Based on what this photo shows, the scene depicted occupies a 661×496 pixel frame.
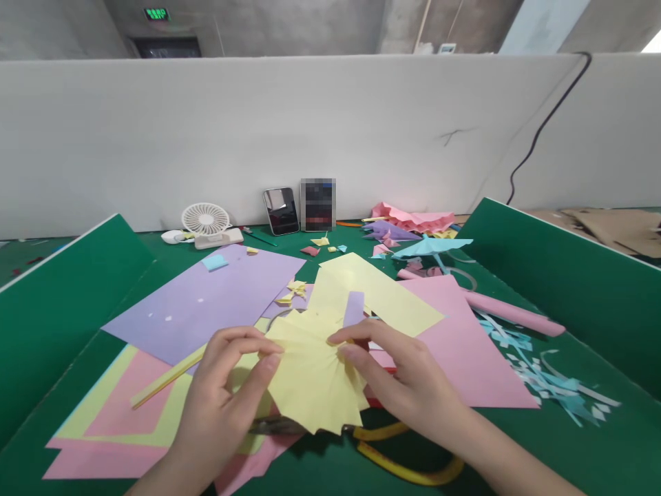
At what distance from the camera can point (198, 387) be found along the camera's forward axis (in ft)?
0.48

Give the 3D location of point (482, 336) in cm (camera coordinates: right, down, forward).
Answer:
(20.4, 16.0, 32.9)

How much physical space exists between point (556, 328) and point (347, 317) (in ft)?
0.89

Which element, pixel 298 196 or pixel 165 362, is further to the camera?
pixel 298 196

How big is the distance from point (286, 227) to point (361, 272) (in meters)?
0.33

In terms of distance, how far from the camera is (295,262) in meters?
0.45

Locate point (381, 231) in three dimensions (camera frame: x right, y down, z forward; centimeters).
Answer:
(12.1, -5.2, 54.5)

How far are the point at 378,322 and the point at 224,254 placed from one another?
15.45 inches

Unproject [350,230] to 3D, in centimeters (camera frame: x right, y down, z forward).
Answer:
(4.9, -5.9, 57.0)

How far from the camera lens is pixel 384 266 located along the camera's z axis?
45.7cm

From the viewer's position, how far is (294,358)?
0.18 metres

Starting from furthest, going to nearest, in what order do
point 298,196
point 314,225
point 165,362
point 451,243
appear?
point 314,225 → point 298,196 → point 451,243 → point 165,362

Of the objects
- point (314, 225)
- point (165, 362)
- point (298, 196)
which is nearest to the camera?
point (165, 362)

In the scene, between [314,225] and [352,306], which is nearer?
[352,306]

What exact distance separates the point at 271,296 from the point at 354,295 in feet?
0.46

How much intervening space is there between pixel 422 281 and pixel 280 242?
1.033 ft

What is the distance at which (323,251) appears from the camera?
48.5 centimetres

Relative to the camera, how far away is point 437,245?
405 mm

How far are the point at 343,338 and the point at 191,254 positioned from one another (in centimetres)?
42.9

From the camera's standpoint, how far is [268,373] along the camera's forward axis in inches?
6.53

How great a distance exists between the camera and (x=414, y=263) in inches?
18.61

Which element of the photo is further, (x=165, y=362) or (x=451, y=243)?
(x=451, y=243)

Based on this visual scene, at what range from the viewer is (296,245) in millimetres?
503
